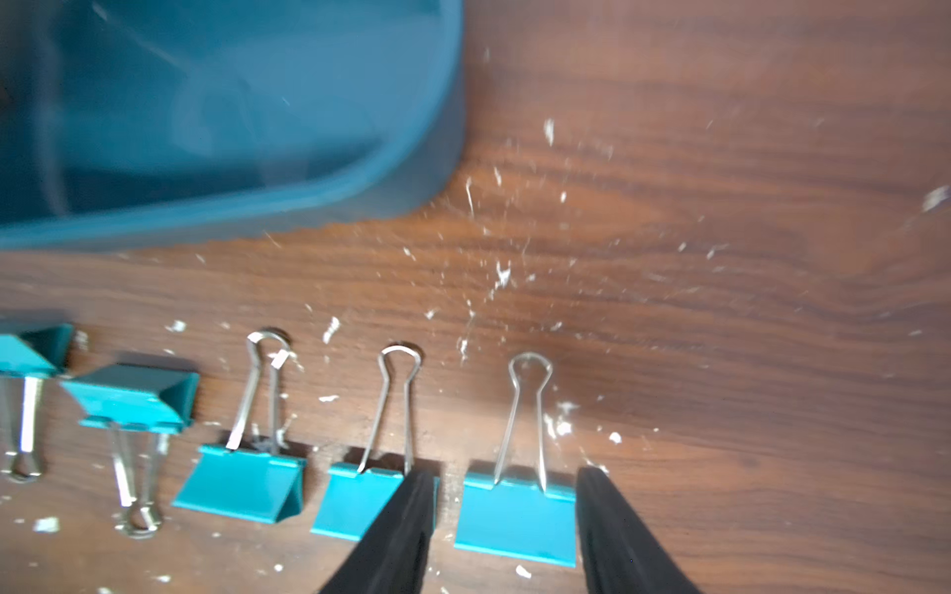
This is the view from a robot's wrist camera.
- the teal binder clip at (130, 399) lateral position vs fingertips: 174mm left
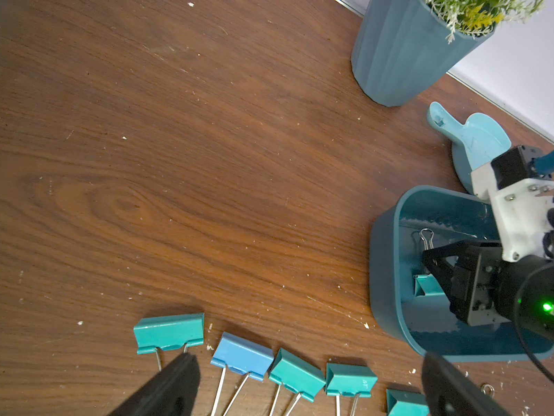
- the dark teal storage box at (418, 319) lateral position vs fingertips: 140mm right
